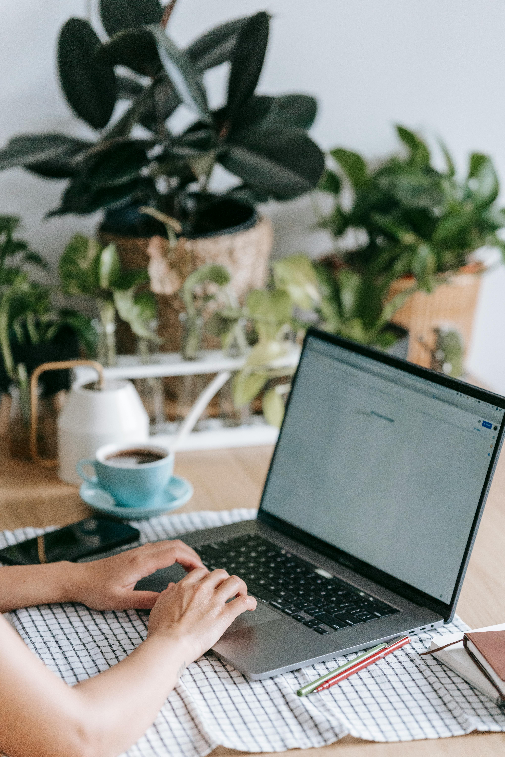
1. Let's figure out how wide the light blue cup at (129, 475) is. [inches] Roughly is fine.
around 3 inches
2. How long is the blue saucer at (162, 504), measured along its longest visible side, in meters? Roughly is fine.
around 0.14 meters
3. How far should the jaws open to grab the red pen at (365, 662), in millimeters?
around 9 millimeters
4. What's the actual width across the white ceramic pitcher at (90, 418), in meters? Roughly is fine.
around 0.17 meters
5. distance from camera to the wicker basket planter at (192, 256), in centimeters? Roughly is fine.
around 178 centimeters
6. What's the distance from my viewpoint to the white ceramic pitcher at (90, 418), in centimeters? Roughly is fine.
around 166 centimeters
